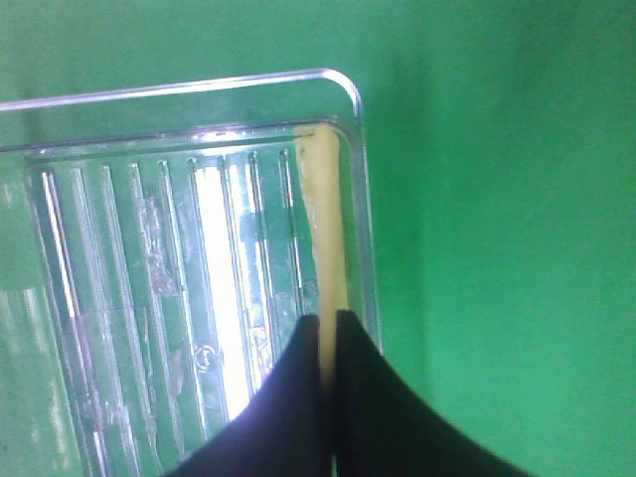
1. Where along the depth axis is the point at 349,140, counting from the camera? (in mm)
170 mm.
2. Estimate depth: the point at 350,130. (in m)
It's about 0.170 m away.
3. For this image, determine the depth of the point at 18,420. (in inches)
That's 8.2 in.
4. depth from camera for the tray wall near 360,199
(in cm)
Somewhere near 17.4 cm.
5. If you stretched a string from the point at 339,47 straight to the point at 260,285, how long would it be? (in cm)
Close to 8.9 cm.
